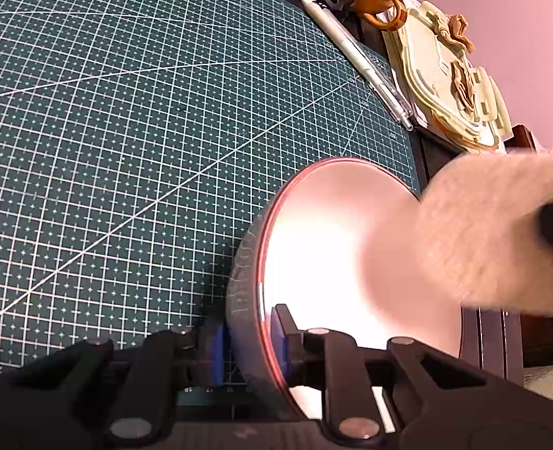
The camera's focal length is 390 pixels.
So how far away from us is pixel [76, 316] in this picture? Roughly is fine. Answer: 5 in, roughly.
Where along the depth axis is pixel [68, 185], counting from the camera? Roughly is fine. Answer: The camera is 6 in from pixel [68, 185].
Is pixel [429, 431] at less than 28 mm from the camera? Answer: no
